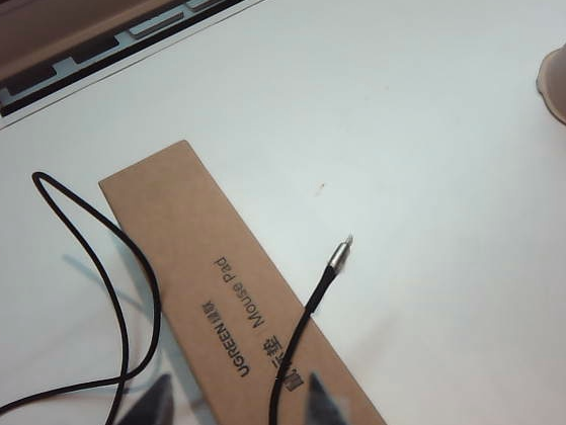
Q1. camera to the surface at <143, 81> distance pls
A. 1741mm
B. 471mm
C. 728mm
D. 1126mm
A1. B

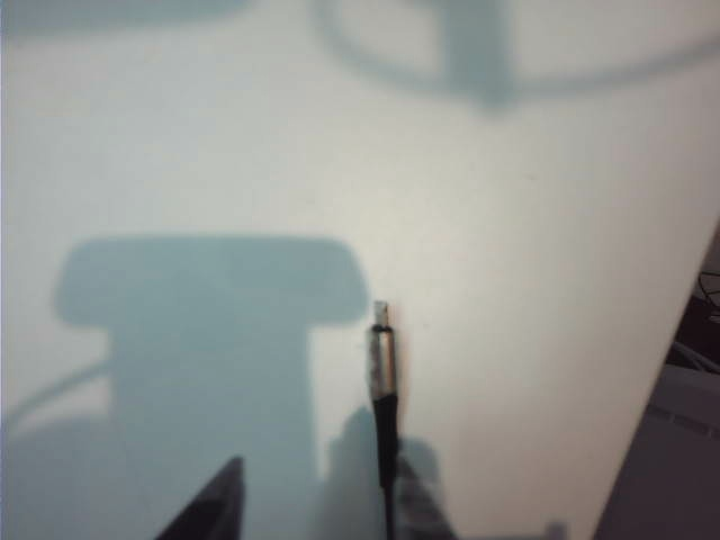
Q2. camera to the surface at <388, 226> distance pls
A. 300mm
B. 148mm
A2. B

